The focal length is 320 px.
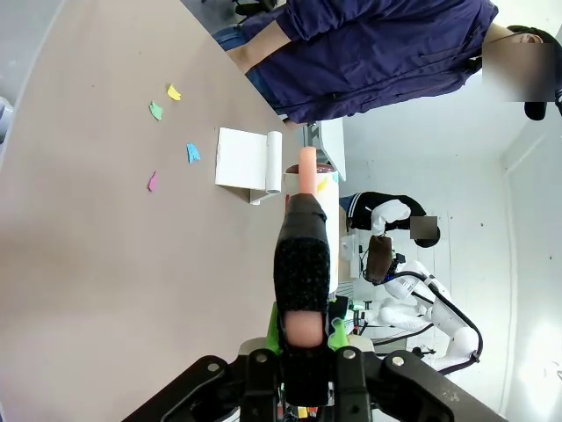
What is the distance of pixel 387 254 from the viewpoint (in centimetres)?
105.4

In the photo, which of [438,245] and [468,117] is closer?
[468,117]

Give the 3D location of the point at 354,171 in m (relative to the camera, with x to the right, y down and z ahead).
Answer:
(0.991, -0.597, 4.221)

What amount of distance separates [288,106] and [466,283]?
136.30 inches

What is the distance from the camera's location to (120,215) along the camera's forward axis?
31.9 cm

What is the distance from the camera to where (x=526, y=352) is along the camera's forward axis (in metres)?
2.470

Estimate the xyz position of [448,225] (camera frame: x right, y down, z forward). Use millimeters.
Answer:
(2060, 117, 3566)

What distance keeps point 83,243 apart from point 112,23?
10.09 inches

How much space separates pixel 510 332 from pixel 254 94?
12.817 ft

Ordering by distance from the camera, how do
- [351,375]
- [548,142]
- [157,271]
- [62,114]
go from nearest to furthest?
[351,375] → [62,114] → [157,271] → [548,142]

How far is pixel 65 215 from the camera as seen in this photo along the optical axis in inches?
9.88

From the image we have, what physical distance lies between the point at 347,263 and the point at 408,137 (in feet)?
5.962

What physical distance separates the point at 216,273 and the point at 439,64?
0.736m

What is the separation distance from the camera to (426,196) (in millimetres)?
3746

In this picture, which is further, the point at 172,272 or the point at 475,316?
the point at 475,316

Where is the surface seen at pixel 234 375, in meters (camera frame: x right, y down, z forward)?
(-0.015, 0.052, 0.094)

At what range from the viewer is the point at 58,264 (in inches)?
9.45

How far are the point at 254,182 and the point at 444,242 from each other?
12.035 feet

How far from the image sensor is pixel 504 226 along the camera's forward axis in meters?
3.223

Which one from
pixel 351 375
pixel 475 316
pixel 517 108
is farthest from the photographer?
pixel 475 316

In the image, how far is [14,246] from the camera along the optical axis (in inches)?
7.77

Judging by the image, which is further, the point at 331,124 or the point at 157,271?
the point at 331,124

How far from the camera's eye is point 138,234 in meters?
0.343
